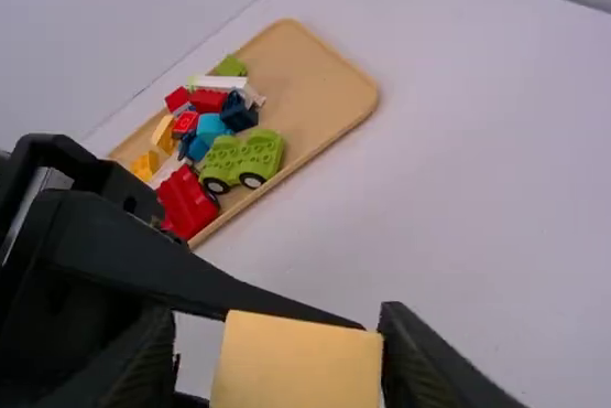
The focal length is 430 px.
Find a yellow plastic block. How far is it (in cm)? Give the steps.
Location: (298, 374)
Opposite edges: (215, 366), (380, 391)
Size in pixels = √((380 - 215)² + (391 - 366)²) = 167 px
Real size ≈ 3.2 cm
Distance from the camera = focal length · real size / size in pixels = 430 · 3.2 / 167 = 8.2 cm
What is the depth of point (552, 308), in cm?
26.1
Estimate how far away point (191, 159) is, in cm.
52.5
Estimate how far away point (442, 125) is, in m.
0.38
